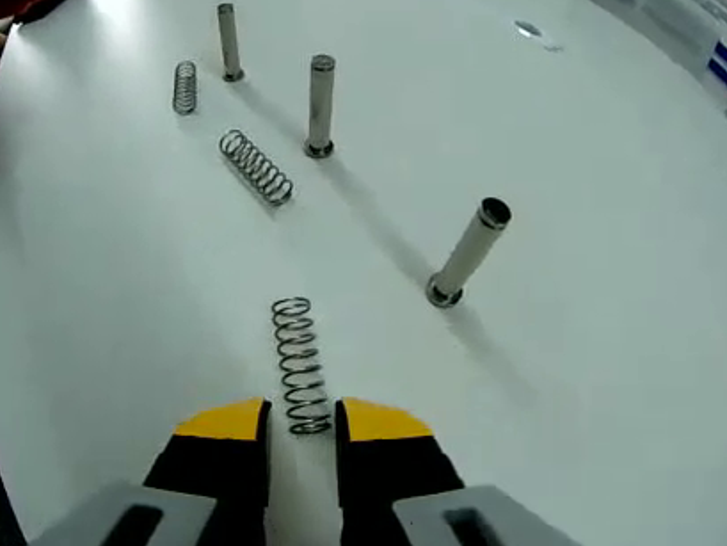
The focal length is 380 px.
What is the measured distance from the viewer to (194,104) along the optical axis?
209mm

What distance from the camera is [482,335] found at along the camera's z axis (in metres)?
0.160

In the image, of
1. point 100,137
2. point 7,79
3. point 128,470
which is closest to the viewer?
point 128,470

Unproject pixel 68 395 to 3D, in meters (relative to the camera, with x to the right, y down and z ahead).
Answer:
(-0.119, 0.057, 0.115)

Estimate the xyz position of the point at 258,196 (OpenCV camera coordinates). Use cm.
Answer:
(-5.2, -3.8, 18.1)

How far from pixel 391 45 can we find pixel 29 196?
0.306 m

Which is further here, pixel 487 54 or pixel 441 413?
pixel 487 54

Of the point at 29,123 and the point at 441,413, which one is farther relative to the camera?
the point at 29,123

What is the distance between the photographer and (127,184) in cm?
17.3

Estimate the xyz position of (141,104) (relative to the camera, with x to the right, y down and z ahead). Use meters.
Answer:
(-0.153, -0.116, 0.208)

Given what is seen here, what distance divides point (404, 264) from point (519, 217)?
3.08 inches

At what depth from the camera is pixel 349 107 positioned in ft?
0.742

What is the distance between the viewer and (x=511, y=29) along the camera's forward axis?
1.174 feet

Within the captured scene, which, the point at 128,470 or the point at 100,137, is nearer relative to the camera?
the point at 128,470

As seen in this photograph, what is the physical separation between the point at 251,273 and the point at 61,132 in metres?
0.190

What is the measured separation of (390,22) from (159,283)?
1.061ft

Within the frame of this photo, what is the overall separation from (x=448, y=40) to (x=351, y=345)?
0.308 meters

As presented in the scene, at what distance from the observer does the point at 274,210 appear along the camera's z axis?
0.582 feet

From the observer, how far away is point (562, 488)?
127 mm

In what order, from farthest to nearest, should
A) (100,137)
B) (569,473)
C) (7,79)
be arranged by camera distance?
(7,79), (100,137), (569,473)

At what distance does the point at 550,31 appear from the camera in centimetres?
38.8

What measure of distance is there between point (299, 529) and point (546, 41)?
50.9 centimetres

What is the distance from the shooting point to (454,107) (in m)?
0.243
